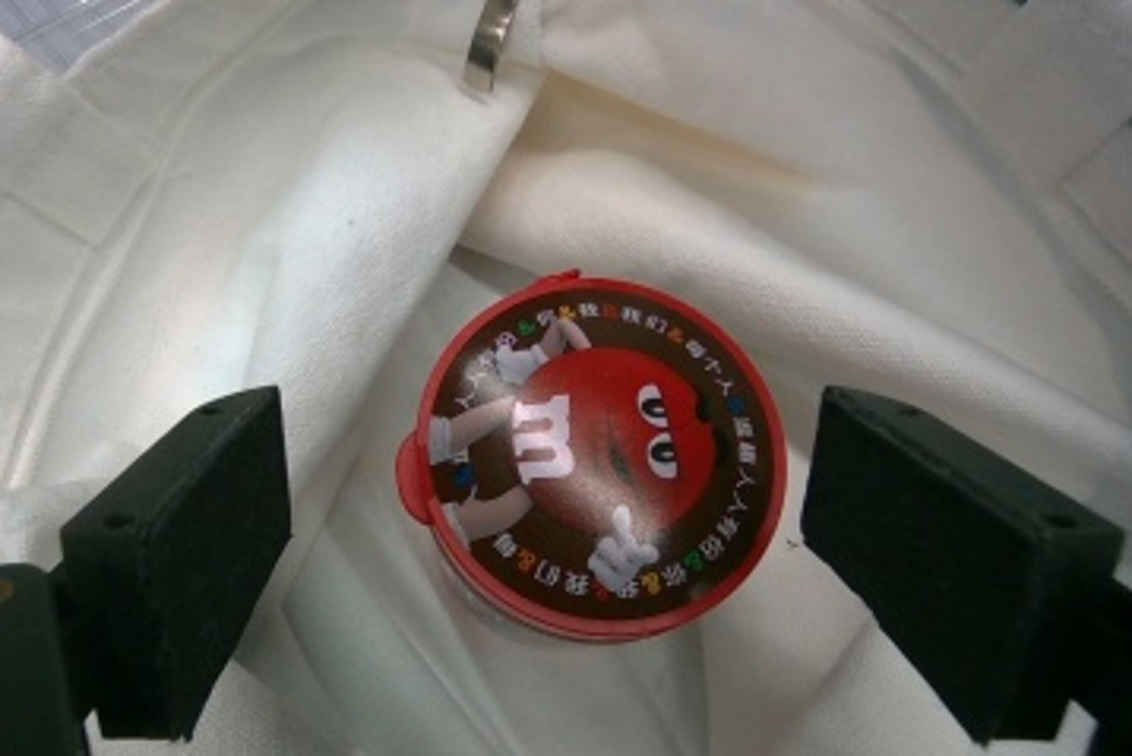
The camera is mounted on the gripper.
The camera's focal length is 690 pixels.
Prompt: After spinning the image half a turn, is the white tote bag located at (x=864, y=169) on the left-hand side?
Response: Yes.

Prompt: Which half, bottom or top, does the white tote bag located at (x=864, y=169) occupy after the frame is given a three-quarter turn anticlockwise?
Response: Bottom.

